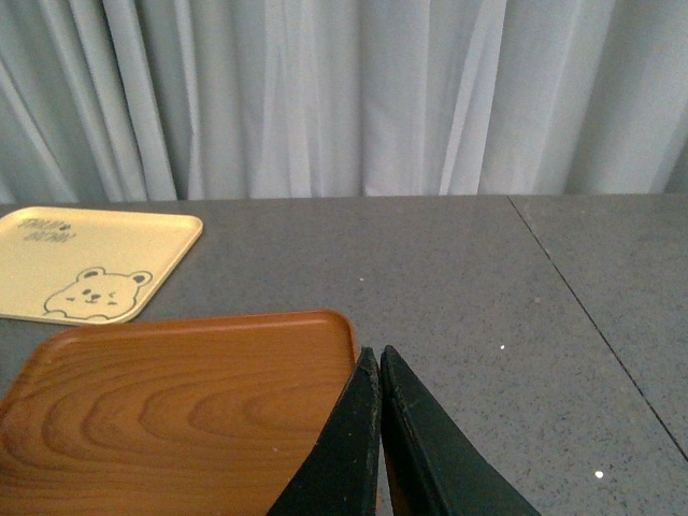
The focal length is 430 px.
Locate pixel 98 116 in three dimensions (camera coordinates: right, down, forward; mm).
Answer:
(-351, -209, 606)

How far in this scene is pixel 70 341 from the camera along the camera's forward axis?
0.425 metres

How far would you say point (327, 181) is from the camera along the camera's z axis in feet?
2.224

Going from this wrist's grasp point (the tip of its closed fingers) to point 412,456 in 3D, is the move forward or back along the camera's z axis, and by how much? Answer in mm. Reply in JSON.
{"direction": "back", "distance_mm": 30}

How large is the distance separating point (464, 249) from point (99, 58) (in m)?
0.540

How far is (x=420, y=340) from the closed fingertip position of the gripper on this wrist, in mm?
336

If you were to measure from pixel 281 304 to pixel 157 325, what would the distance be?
0.128 m

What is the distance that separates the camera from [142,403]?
36.5cm

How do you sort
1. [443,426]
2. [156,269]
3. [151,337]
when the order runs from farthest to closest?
[156,269]
[151,337]
[443,426]

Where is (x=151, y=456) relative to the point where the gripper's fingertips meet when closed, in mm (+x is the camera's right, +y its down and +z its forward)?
(-157, 127, 227)

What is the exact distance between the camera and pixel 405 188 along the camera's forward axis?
66.6 cm

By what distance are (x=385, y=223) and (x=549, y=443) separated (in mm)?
369

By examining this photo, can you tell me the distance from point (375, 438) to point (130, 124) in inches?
26.64

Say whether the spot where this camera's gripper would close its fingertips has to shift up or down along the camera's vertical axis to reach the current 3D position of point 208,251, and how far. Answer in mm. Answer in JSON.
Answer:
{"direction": "up", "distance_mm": 38}

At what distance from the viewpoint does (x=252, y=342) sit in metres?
0.424

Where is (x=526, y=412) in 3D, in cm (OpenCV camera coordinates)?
(15.2, 12.5, 35.5)

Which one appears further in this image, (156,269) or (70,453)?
(156,269)

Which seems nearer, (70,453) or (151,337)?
(70,453)

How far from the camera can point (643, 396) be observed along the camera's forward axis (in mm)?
369

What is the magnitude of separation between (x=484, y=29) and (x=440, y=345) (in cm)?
38.4

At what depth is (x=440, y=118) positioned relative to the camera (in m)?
0.596

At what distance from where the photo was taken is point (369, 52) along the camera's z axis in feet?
1.811

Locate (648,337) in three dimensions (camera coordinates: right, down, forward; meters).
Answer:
(0.307, 0.075, 0.427)

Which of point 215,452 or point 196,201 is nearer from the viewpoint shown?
point 215,452

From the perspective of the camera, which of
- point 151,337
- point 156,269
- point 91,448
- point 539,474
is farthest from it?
point 156,269

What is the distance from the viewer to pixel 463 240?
1.908 feet

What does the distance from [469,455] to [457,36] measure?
22.45 inches
